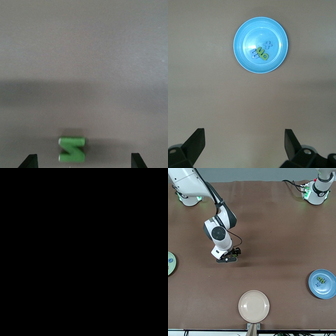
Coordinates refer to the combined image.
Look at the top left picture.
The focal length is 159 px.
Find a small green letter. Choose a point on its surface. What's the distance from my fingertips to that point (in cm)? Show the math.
Where the fingertips would meet: pixel (84, 156), depth ≈ 16.4 cm
Small green letter: pixel (71, 149), depth ≈ 18.7 cm
Forward = object depth - fingertip depth = 18.7 - 16.4 = 2.3 cm
Right of the fingertips ≈ -1.7 cm
Down from the fingertips ≈ 0.1 cm
Total distance = √(forward² + right² + down²) = √(2.3² + (-1.7)² + 0.1²) = 2.9 cm
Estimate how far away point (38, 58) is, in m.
0.182
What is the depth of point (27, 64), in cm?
18.3
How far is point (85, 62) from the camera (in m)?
0.181
